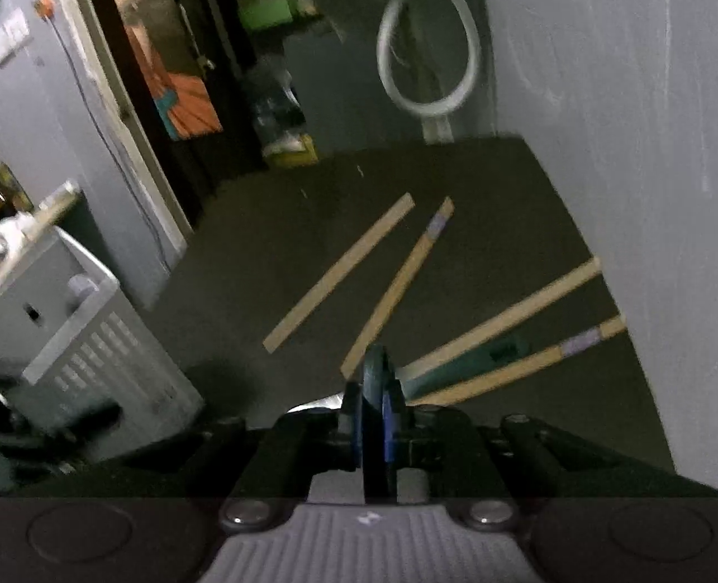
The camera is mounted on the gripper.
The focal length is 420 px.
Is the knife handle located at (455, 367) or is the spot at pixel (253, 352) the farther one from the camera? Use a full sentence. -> Of the knife handle located at (455, 367) and the spot at pixel (253, 352), the one sitting further away is the spot at pixel (253, 352).
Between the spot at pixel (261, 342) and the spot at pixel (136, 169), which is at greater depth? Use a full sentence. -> In terms of distance to the camera, between the spot at pixel (261, 342) and the spot at pixel (136, 169) the larger belongs to the spot at pixel (136, 169).
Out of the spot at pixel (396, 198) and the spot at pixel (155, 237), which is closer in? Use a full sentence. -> When the spot at pixel (396, 198) and the spot at pixel (155, 237) are compared by distance to the camera, the closer is the spot at pixel (396, 198).
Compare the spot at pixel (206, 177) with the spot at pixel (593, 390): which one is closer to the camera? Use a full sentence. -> Between the spot at pixel (206, 177) and the spot at pixel (593, 390), the one closer to the camera is the spot at pixel (593, 390).
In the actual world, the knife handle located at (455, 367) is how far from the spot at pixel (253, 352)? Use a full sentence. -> distance from the knife handle located at (455, 367) to the spot at pixel (253, 352) is roughly 17.6cm
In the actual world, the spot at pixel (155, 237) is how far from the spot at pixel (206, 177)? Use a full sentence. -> distance from the spot at pixel (155, 237) to the spot at pixel (206, 177) is roughly 90.9cm
